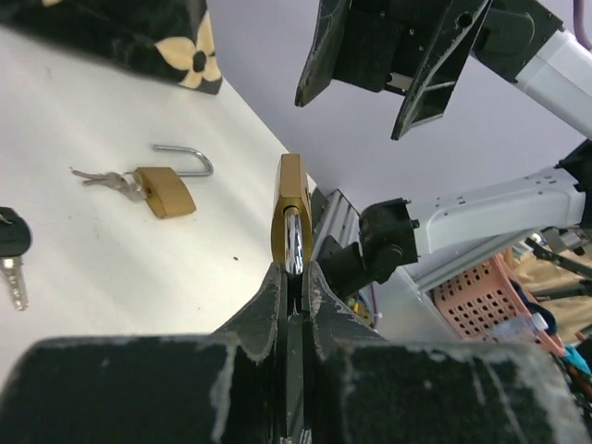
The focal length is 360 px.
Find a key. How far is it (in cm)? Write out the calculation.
Pixel: (15, 231)
Edges: (16, 213), (16, 308)
Span in pixels = 308 - 213 = 95 px
Actual span ~ 6.3 cm
Depth = focal length * actual span / span in pixels = 360 * 6.3 / 95 = 23.9 cm
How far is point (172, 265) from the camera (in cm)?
33.3
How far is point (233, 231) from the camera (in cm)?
43.3
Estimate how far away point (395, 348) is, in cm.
3.4
